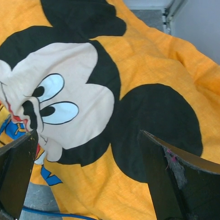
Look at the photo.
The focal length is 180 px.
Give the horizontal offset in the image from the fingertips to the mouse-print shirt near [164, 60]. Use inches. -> Right: 4.7 in
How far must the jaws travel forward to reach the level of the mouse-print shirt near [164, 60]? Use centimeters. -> 16.0 cm
